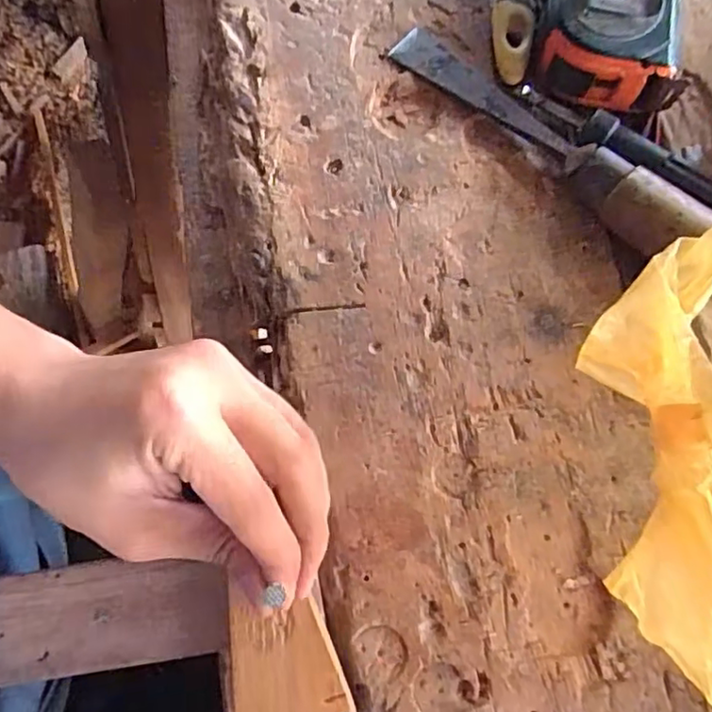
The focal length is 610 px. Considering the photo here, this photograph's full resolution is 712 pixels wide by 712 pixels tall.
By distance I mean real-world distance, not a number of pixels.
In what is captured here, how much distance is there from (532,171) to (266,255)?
0.135 meters

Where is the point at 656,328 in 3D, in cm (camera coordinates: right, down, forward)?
(10.2, -0.9, 21.1)

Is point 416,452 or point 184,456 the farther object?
point 416,452

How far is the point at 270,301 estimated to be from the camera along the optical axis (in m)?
0.278

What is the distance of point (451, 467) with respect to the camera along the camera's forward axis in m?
0.264

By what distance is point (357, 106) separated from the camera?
301 mm

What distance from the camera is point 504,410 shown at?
0.883 ft

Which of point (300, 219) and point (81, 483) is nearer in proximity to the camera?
point (81, 483)

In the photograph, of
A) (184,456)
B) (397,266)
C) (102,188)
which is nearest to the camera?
(184,456)

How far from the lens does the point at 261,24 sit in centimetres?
31.0

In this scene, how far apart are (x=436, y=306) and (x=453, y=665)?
0.489ft

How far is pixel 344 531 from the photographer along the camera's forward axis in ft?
0.826

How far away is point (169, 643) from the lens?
233mm

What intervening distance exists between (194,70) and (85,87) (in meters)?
0.913

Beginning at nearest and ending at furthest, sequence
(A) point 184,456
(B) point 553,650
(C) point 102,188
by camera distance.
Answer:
(A) point 184,456, (B) point 553,650, (C) point 102,188

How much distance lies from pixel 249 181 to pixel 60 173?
97.1cm

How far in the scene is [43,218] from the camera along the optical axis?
1.021 meters

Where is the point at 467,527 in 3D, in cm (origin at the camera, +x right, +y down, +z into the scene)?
(4.6, 7.1, 25.5)

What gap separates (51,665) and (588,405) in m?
0.242

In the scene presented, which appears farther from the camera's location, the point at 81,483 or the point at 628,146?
the point at 628,146

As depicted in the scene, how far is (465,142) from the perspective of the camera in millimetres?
300

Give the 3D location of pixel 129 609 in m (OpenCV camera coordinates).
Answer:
(-0.088, 0.098, 0.235)

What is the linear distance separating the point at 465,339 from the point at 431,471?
0.061m
